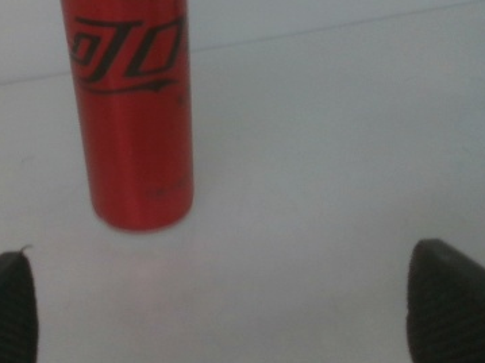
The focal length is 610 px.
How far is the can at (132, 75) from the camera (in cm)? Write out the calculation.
Actual size ≈ 5.2 cm
Edge pixels: (74, 83), (188, 69)
Size in pixels = √((188 - 74)² + (83 - 69)²) = 115 px
Distance = focal length · actual size / size in pixels = 610 · 5.2 / 115 = 27.6 cm
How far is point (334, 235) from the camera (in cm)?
32.5
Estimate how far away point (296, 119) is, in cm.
42.8
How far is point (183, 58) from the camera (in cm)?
27.6
